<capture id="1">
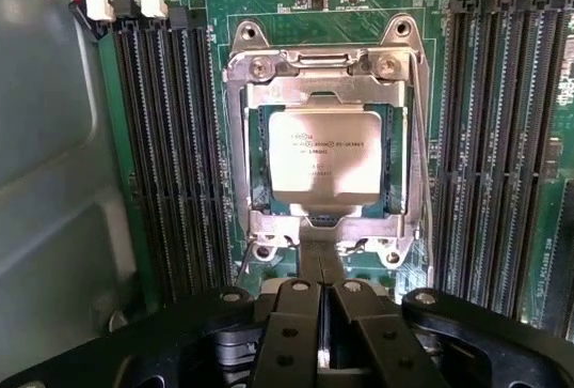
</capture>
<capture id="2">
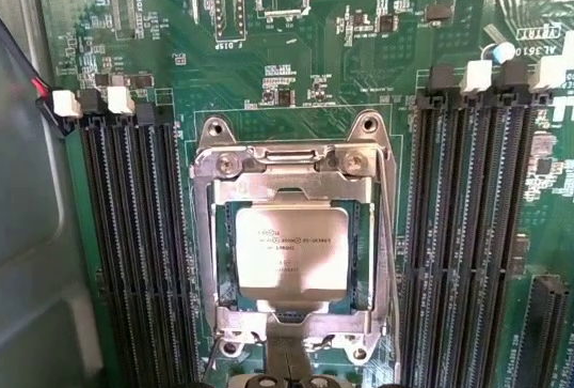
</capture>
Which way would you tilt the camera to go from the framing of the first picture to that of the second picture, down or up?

up

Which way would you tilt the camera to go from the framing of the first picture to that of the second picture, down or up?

up

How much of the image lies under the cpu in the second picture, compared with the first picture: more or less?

less

